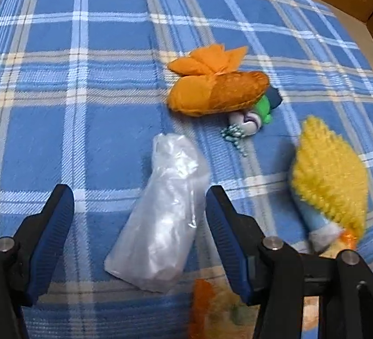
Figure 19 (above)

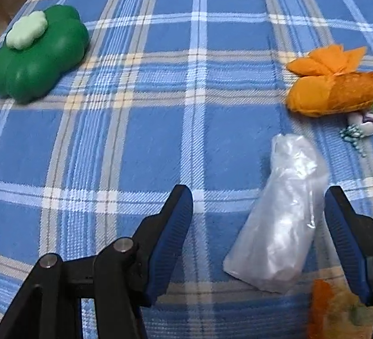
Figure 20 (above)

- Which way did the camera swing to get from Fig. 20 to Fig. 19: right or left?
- Right.
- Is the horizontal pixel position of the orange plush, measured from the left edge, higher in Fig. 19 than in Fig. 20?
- No.
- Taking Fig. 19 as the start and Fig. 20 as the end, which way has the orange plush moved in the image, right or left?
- Right.
